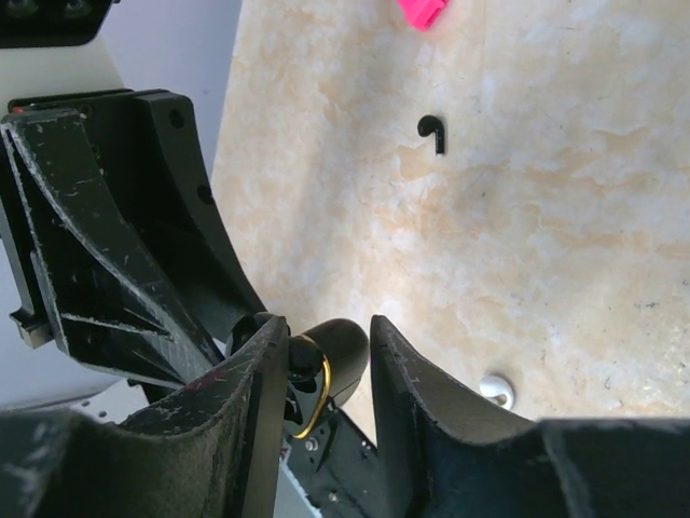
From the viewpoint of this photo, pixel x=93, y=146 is 17.6 cm away.
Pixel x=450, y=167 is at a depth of 34.3 cm.
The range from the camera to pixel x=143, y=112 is 18.2 cm.
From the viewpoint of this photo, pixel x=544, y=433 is 3.5 cm away.
